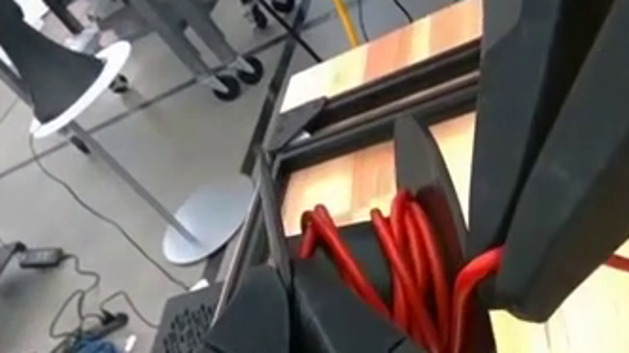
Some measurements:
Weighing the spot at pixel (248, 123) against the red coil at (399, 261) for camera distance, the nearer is the red coil at (399, 261).
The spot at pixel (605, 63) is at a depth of 8.8 cm.
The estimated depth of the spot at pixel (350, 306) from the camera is 8.4 cm.
